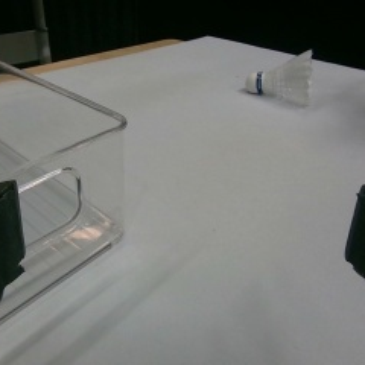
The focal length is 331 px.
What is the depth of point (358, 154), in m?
0.31
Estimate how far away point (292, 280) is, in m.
0.19
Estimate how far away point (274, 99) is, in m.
0.41
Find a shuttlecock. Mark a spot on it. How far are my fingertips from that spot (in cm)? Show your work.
Where the fingertips would meet: pixel (181, 204), depth ≈ 11.4 cm
Shuttlecock: pixel (285, 78), depth ≈ 41.0 cm
Forward = object depth − fingertip depth = 41.0 − 11.4 = 29.6 cm
Right of the fingertips ≈ 15.4 cm
Down from the fingertips ≈ -13.8 cm
Total distance = √(forward² + right² + down²) = √(29.6² + 15.4² + (-13.8)²) = 36.1 cm
